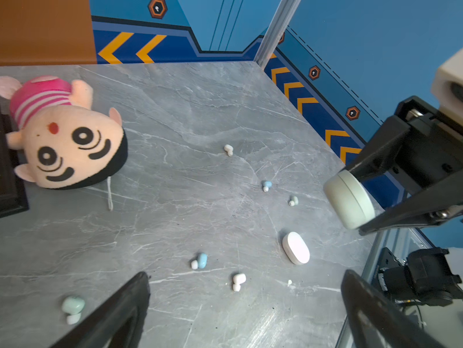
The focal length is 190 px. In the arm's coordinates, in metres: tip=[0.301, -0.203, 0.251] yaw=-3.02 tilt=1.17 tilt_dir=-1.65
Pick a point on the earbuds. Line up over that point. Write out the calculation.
Earbuds: at (200, 260)
Spot straight below the gripper: (169, 315)
Gap right in the image ≈ 0.030 m
Gap up in the image ≈ 0.066 m
Image right, in the arm's axes = (cos(yaw), sin(yaw)) = (cos(-3.02), sin(-3.02)) = (-0.993, -0.121)
Image up, in the arm's axes = (-sin(yaw), cos(yaw)) = (0.121, -0.993)
Move = gap right × image right + gap up × image up = 0.030 × (-0.993, -0.121) + 0.066 × (0.121, -0.993) = (-0.022, -0.069) m
New position = tip + move = (0.301, -0.203) + (-0.022, -0.069) = (0.279, -0.272) m
Distance to move = √((-0.022)² + (-0.069)²) = 0.072 m
Lined up before moving (within 0.02 m)? 0.072 ≥ 0.02, so no
